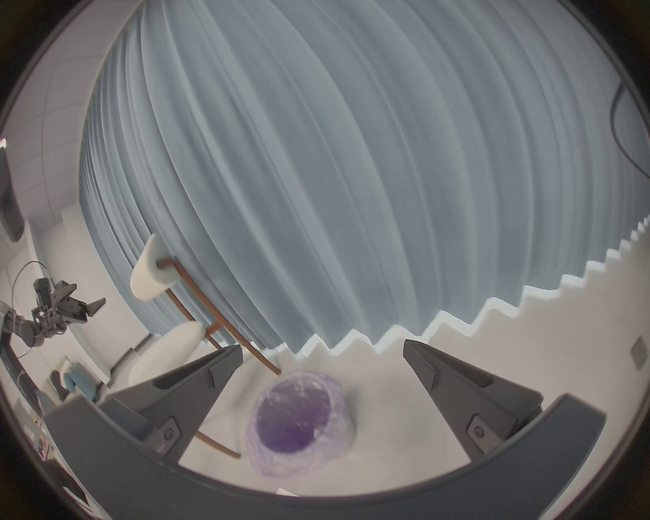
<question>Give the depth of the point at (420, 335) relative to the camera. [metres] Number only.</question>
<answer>0.580</answer>
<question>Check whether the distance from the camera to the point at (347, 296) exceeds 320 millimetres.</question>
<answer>yes</answer>
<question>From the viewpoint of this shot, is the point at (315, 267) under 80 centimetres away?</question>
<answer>yes</answer>
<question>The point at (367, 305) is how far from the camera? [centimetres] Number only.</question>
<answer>57.7</answer>
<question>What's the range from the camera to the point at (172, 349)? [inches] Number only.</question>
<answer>17.8</answer>
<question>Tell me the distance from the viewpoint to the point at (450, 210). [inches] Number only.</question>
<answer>15.1</answer>
